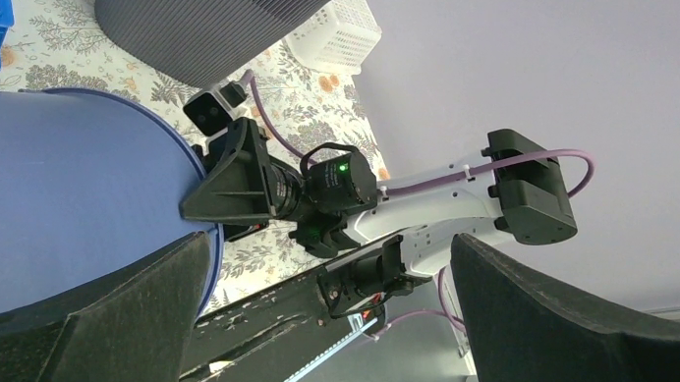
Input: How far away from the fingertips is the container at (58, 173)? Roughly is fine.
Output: 168 millimeters
